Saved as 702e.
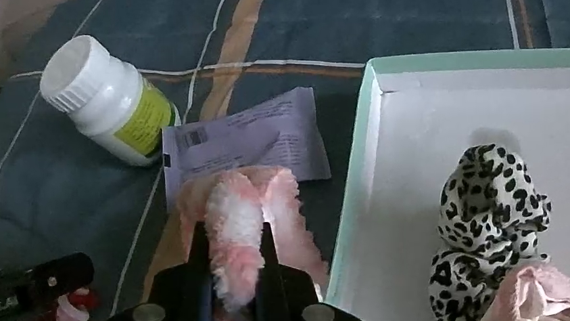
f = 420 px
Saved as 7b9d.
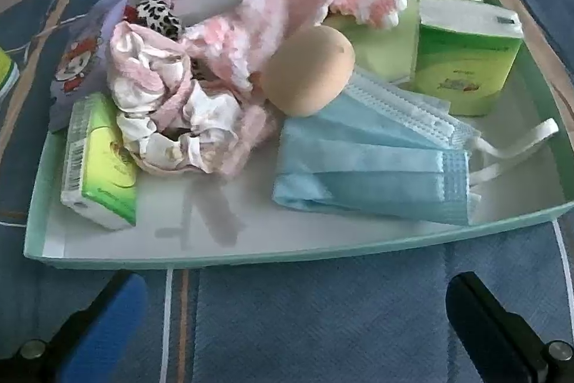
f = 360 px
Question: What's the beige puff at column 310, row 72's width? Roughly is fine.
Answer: about 5 cm

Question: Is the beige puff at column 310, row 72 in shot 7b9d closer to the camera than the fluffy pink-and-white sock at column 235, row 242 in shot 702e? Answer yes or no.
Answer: no

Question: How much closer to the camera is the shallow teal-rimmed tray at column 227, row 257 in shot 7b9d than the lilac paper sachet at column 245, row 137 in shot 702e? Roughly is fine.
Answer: 9 cm

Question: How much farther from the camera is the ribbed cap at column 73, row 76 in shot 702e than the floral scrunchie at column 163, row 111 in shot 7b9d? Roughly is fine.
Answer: 6 cm

